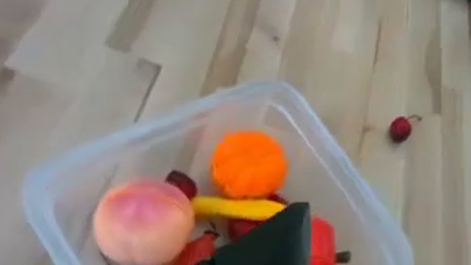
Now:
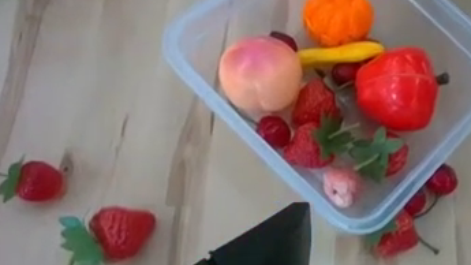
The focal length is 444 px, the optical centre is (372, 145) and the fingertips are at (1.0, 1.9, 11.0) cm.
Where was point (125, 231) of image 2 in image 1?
out of view
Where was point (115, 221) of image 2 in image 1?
out of view
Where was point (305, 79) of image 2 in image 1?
[195, 233]
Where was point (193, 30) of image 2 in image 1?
[70, 175]
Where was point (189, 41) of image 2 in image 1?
[61, 184]
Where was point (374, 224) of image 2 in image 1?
out of view
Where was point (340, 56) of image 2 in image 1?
[239, 212]
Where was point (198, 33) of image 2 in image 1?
[76, 177]
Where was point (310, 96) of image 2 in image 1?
[194, 253]
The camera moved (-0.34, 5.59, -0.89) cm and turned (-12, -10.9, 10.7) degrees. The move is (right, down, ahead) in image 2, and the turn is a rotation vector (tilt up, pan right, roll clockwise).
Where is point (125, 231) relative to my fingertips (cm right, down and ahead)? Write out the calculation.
Same point in image 1: out of view, so can't triangulate
Depth by eye ≈ 25.0 cm
Right of the camera ≈ -14.1 cm
Down from the camera ≈ 4.9 cm
From the fingertips = (right, down, depth) - fingertips = (-14.1, 4.9, 25.0) - (1.0, 1.9, 11.0) = (-15.1, 3.0, 14.0) cm
Between the fingers? no
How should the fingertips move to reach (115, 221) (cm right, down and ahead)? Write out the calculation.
Same point in image 1: out of view, so can't triangulate
Depth by eye ≈ 25.0 cm
Right of the camera ≈ -14.6 cm
Down from the camera ≈ 4.4 cm
From the fingertips = (right, down, depth) - fingertips = (-14.6, 4.4, 25.0) - (1.0, 1.9, 11.0) = (-15.6, 2.5, 14.0) cm
Between the fingers? no
